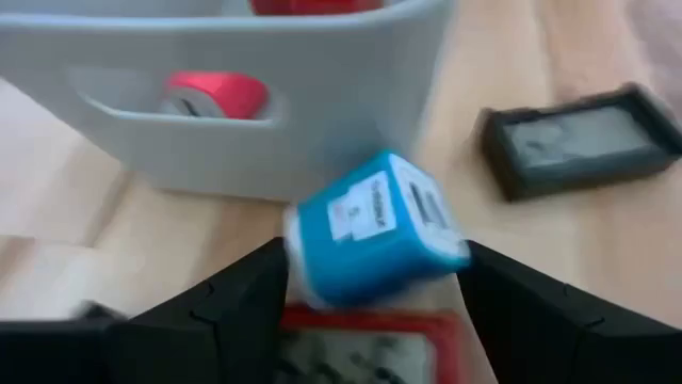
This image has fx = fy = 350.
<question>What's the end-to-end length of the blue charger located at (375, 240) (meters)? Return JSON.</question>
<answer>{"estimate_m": 0.048}</answer>
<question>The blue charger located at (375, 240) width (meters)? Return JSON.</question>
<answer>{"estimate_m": 0.034}</answer>
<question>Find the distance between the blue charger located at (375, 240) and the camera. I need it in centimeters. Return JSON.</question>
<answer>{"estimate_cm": 8.5}</answer>
